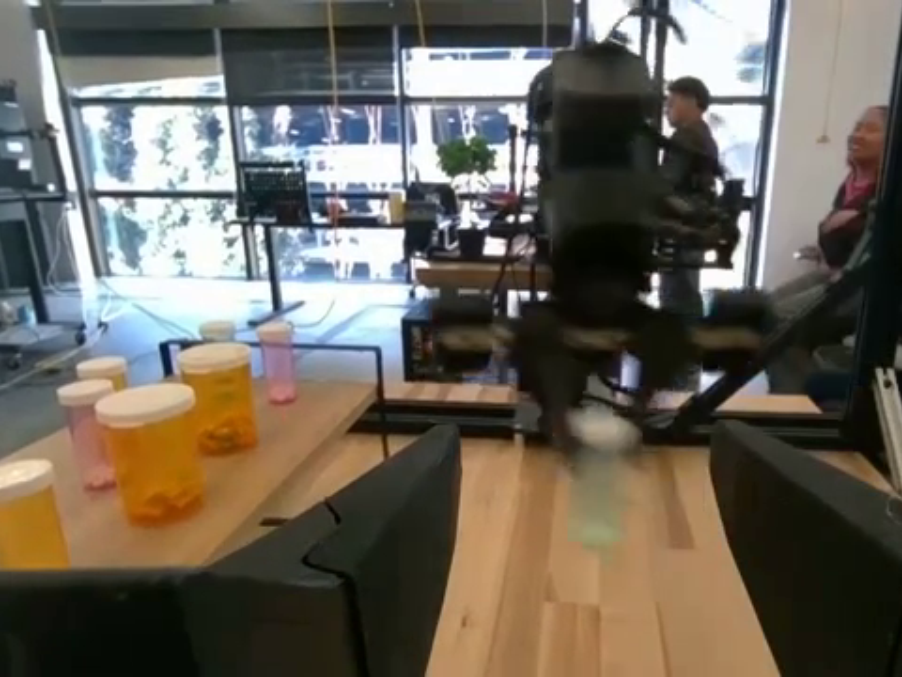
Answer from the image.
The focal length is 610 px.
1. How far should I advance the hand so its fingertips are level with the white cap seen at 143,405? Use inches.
7.3
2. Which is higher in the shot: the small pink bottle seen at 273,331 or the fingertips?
the small pink bottle seen at 273,331
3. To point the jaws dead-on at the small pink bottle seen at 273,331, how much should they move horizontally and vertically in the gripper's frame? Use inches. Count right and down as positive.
[-8.3, 3.9]
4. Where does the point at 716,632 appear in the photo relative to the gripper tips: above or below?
below
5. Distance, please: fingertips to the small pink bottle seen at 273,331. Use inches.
16.7
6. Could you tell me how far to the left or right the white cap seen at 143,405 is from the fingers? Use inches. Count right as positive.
-8.3
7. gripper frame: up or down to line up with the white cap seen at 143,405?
down
